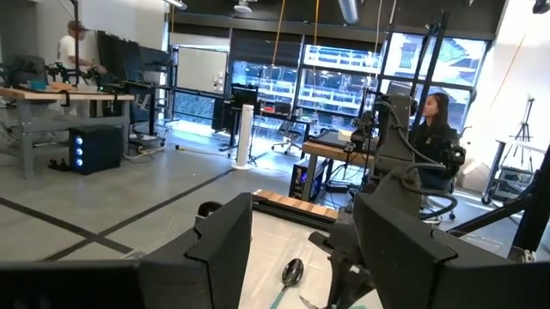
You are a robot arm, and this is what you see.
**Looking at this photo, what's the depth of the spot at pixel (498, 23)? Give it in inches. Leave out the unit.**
159.9

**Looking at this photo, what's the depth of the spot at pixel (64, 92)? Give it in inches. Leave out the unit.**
108.1

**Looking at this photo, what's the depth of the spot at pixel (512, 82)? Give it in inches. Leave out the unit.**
149.5

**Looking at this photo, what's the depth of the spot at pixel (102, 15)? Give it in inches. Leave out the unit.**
160.1

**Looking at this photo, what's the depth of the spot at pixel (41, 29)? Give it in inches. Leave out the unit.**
143.5

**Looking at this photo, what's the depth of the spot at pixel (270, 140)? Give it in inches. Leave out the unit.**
194.7

